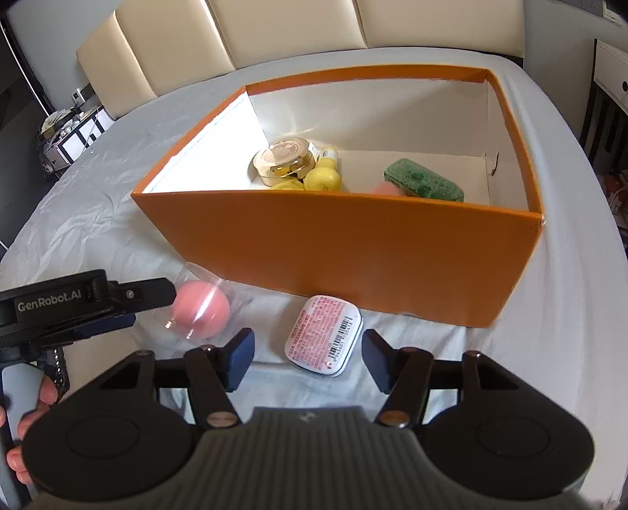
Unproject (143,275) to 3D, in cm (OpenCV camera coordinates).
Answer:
(-21.0, 1.4, 33.2)

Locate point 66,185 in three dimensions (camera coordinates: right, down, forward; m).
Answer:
(-0.923, -0.300, 0.804)

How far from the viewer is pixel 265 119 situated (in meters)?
0.358

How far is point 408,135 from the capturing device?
0.307m

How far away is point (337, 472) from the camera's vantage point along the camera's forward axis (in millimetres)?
41

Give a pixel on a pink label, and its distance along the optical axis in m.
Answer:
(324,336), 0.207 m

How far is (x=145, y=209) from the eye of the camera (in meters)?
0.228

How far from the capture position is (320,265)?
0.195 metres

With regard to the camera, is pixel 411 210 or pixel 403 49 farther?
pixel 403 49

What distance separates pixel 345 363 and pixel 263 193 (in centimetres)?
12.5

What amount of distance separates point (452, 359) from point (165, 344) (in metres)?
0.258

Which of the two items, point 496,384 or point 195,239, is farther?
point 195,239

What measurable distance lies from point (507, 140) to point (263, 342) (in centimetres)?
24.9

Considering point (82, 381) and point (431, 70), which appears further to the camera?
point (82, 381)

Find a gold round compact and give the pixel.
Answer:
(283, 161)

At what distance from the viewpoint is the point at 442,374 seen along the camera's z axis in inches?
3.19

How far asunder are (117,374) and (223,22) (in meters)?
1.065

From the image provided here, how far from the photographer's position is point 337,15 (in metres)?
0.604

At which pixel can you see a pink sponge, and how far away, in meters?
(387, 187), 0.228 meters

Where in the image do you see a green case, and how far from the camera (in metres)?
(422, 180), 0.230 metres

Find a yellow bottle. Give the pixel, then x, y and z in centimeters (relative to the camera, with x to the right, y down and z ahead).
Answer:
(322, 179), at (1.4, -8.7, 29.2)

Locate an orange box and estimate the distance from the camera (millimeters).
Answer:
(353, 251), 169 millimeters

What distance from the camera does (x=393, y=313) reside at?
0.216 metres
